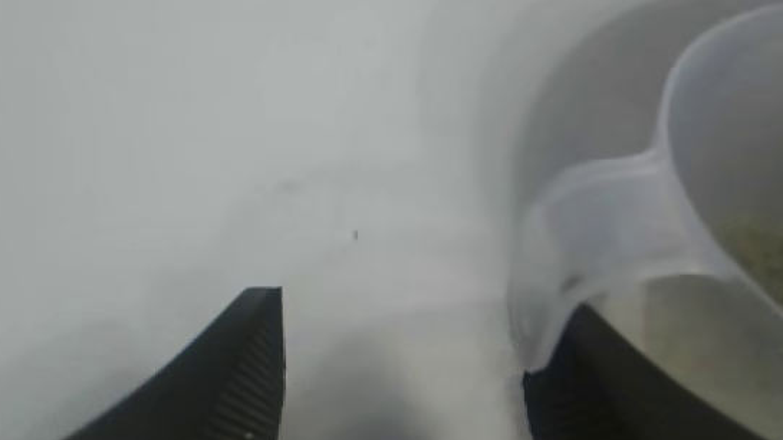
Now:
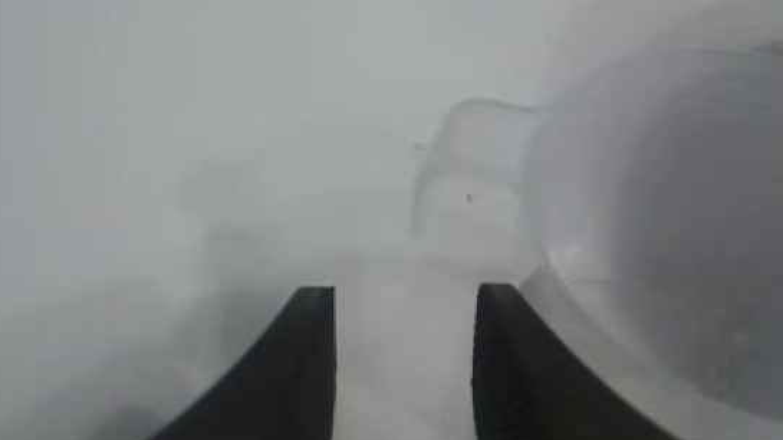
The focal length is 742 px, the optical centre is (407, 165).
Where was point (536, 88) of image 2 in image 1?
[422, 102]
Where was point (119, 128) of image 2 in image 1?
out of view
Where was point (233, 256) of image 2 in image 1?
[107, 366]
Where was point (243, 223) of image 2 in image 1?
[113, 322]
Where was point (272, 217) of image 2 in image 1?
[148, 307]
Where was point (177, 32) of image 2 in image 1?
out of view
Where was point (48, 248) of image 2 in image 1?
out of view
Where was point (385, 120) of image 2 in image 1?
[263, 166]
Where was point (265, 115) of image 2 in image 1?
[118, 186]
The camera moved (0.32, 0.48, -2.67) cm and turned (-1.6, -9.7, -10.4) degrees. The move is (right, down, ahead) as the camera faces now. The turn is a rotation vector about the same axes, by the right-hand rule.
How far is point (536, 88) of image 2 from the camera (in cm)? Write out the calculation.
In image 1: (422, 102)
Lens distortion: small
Corrected for the turn = (422, 102) rotated by (1.6, 9.7, 10.4) degrees = (562, 95)
Shift in x = 562 - 536 = 26 px
Pixels from centre = 562 - 407 = 155 px
Depth = (focal length × move right - pixels from centre × move ahead) / shift = (742 × 0.32 - 155 × (-2.67)) / 26 = (237.44 - (-413.85)) / 26 = 651.29 / 26 = 25.0 cm
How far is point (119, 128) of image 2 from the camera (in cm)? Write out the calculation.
In image 1: out of view, so can't triangulate
Depth ≈ 23.7 cm
